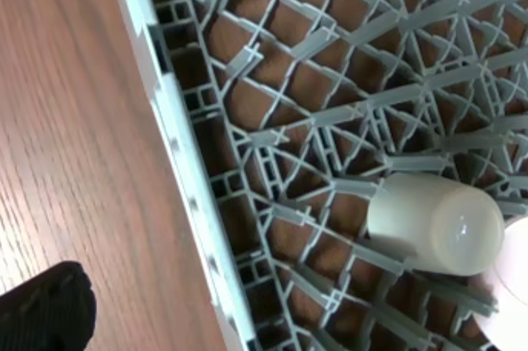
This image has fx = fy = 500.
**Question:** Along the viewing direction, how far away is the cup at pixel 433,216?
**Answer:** 32.6 centimeters

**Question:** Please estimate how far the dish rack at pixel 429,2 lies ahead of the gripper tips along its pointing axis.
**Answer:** 37.0 centimeters

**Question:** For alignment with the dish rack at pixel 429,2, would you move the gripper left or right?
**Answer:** Right

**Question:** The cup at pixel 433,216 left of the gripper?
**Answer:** No

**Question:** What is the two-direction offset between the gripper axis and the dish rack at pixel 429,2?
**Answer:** 10.4 centimeters to the right, 3.7 centimeters down

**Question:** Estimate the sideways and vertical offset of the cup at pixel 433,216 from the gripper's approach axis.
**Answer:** 8.0 centimeters to the right, 13.4 centimeters down

